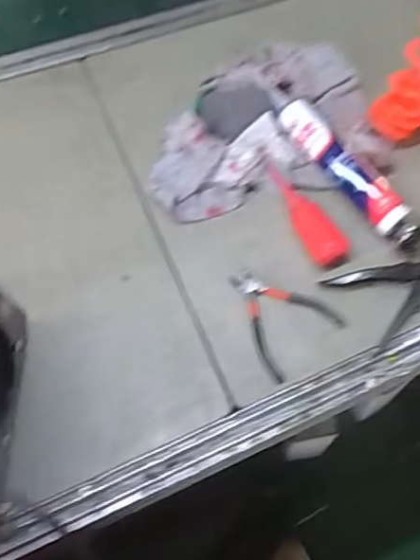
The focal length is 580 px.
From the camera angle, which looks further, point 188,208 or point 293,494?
point 293,494

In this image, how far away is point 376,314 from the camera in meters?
0.72

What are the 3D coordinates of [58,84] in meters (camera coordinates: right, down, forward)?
(-0.230, -0.304, 0.943)

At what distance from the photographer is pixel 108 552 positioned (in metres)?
1.31

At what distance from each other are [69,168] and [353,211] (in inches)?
15.97

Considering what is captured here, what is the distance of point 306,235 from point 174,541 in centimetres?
87.0

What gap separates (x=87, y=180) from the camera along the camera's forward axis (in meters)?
0.85

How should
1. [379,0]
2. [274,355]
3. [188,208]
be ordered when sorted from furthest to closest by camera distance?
[379,0] → [188,208] → [274,355]

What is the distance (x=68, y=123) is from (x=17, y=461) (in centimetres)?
48.1

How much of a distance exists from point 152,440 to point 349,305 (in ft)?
0.94

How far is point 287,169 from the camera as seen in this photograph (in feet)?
2.66

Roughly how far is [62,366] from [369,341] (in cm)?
36.9

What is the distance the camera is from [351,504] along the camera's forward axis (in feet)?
4.34

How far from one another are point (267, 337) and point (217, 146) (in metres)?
0.27

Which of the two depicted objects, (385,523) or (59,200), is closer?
(59,200)

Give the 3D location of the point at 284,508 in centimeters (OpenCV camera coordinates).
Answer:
(17.5, 51.9, 133.5)

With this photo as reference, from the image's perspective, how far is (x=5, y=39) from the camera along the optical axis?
101.3cm

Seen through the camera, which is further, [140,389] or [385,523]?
[385,523]

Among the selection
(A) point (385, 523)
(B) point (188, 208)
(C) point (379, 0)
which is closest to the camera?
(B) point (188, 208)

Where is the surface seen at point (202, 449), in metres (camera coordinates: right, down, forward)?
(-0.005, 0.192, 0.678)

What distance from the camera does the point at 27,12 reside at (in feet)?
3.31

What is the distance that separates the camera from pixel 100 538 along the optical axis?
4.337 ft

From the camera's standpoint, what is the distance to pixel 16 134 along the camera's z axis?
903 mm
